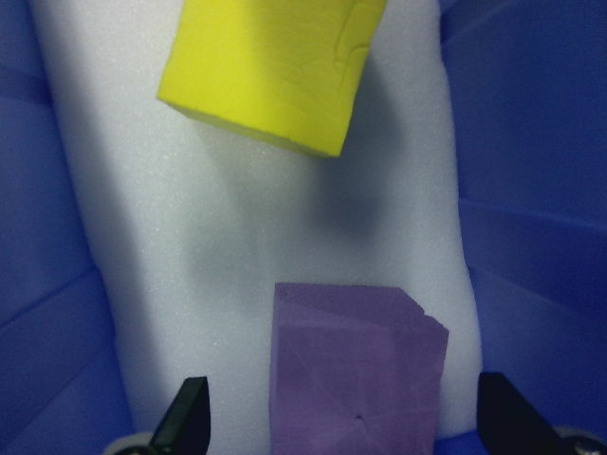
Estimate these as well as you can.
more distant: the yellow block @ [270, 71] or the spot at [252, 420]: The spot at [252, 420].
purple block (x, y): [356, 371]
